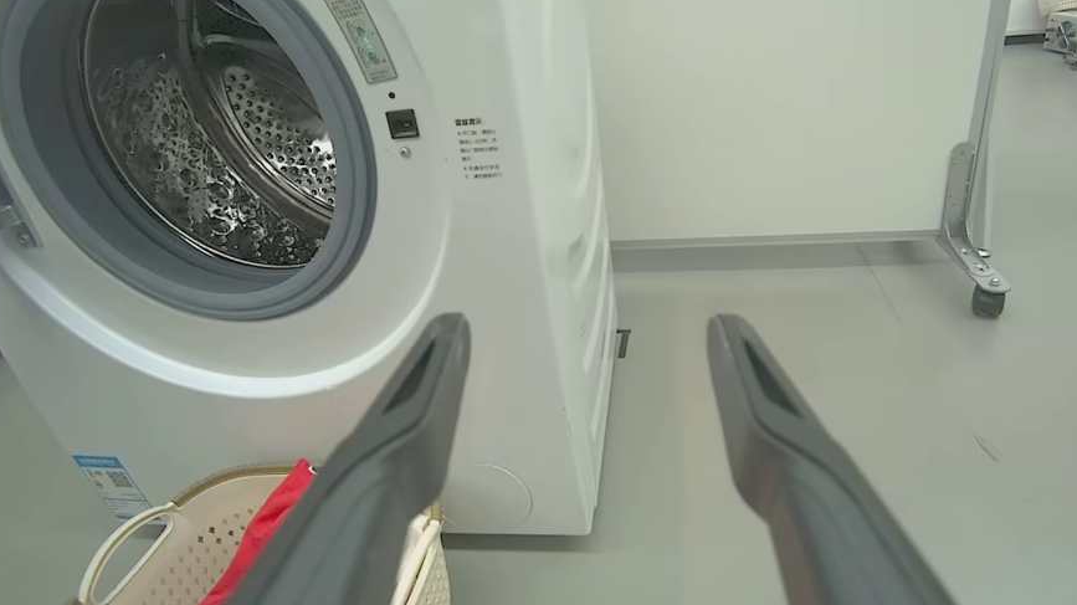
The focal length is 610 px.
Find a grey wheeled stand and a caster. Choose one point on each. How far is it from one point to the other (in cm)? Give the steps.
Grey wheeled stand: pixel (954, 237), depth ≈ 102.2 cm
Caster: pixel (988, 300), depth ≈ 90.3 cm
Offset in the image plane ≈ 10.3 cm
Depth offset = 102.2 − 90.3 = 11.9 cm
Total distance = √(offset in the image plane² + depth offset²) = √(10.3² + 11.9²) = 15.7 cm
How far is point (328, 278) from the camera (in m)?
0.517
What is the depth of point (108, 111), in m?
0.592
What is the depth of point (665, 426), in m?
0.790
